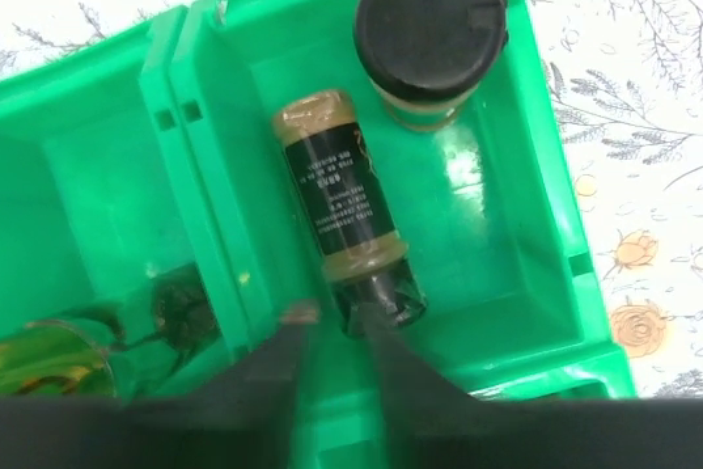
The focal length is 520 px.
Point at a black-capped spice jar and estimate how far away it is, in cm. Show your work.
Position in the image: (318, 131)
Edges: (311, 225), (385, 200)
Span in pixels = √((385 − 311)² + (225 − 200)²) = 78 px
Actual span ≈ 3.3 cm
Depth = focal length × actual span / span in pixels = 520 × 3.3 / 78 = 22.0 cm
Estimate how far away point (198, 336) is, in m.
0.225
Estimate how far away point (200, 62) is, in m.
0.184
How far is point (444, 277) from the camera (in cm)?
25.1
